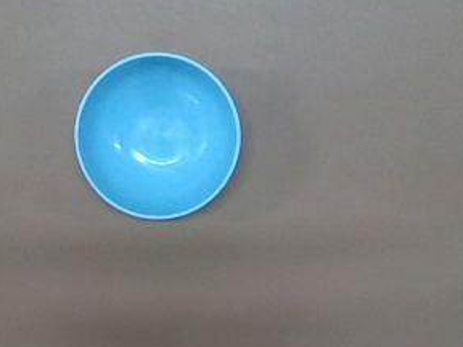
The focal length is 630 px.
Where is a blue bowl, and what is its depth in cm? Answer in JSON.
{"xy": [159, 119], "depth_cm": 54.0}
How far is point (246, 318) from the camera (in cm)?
58.9
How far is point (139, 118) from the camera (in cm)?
53.8
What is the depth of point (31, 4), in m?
0.533
